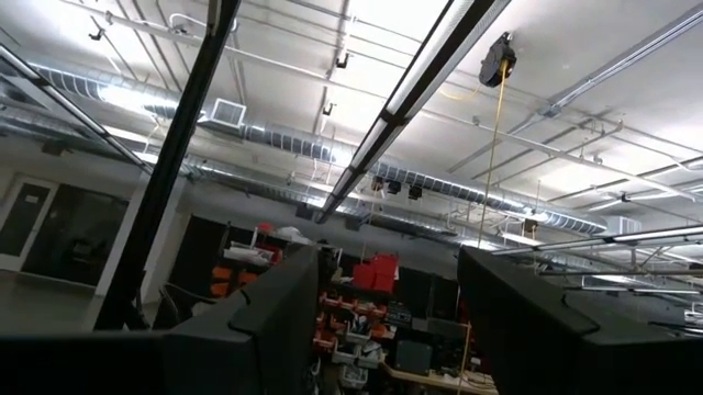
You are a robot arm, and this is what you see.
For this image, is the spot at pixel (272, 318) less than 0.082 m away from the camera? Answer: Yes
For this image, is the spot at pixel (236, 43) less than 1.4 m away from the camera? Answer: No
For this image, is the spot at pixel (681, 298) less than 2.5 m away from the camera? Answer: No
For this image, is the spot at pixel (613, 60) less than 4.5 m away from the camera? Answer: Yes
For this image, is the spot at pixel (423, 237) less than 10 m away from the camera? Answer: Yes
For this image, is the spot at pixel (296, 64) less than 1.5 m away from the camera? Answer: No
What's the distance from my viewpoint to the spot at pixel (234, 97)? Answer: 3.70 m
